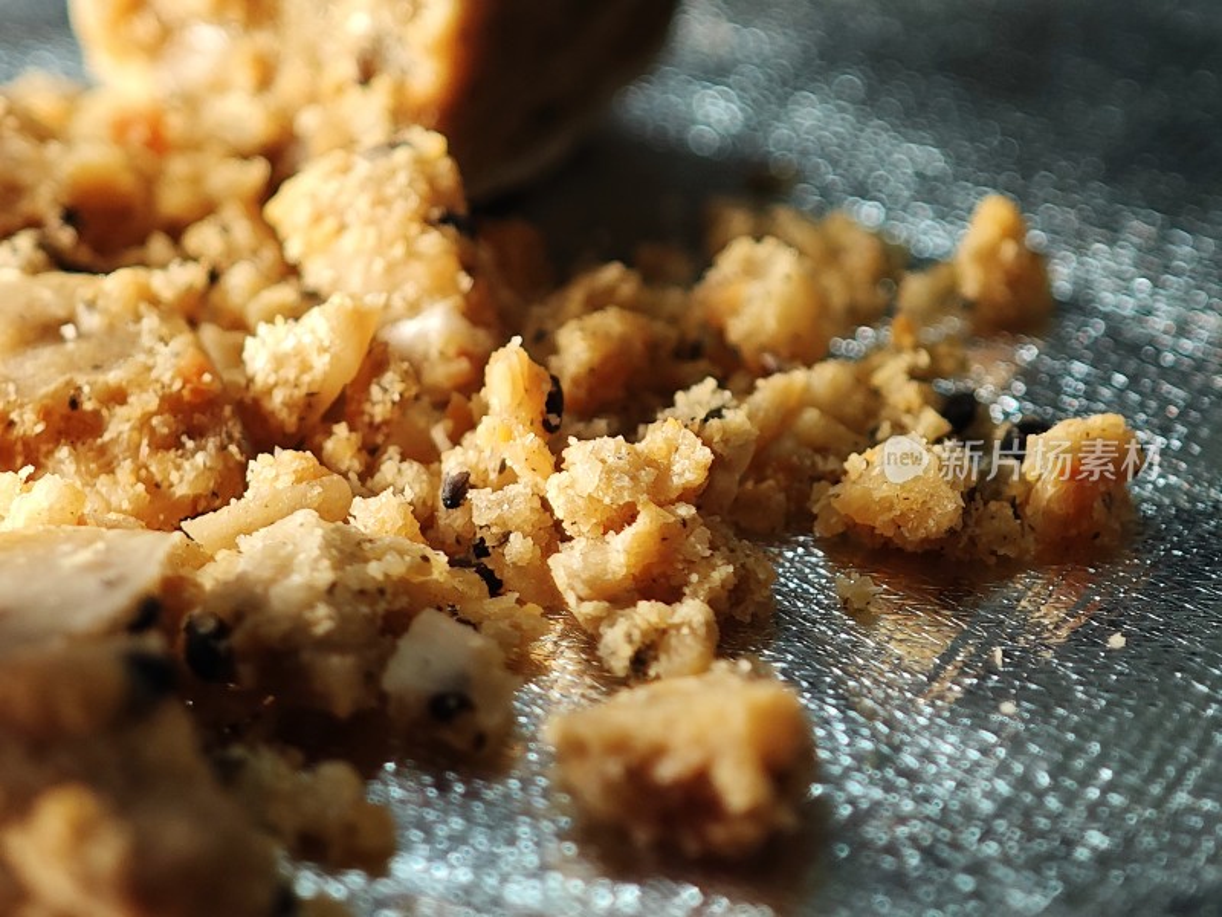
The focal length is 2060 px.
### For this image, determine the depth of the large crumb chunk near [691, 763]. (Unit: mm) Reply in plain English.
From the viewpoint of this photo, the large crumb chunk near [691, 763] is 103 millimetres away.

### Where along the depth axis is the point at [294, 546], counting from the camera in mm? Reply in plain English.
In this image, the depth of the point at [294, 546] is roughly 114 millimetres.

### Work out how far the point at [1060, 668] is from the camera's viewpoint. (Unit: mm) Reply in plain English.
The camera sees the point at [1060, 668] at a depth of 119 millimetres.

### Range to the point at [266, 303] in mm? Reply in plain English.
From the lens, the point at [266, 303] is about 136 millimetres away.

### In the actual world, the large crumb chunk near [691, 763] is how far from the point at [266, 303] in mm? Reply in plain English.
As the crow flies, the large crumb chunk near [691, 763] to the point at [266, 303] is 49 millimetres.

### what depth is the point at [127, 367] at
(Unit: mm) Reply in plain English.
The camera sees the point at [127, 367] at a depth of 126 millimetres.

### Roughly how far is the point at [1060, 668] from the point at [294, 546] in the actual scene in mm? Reply in plain English.
Measured point to point, the point at [1060, 668] and the point at [294, 546] are 44 millimetres apart.

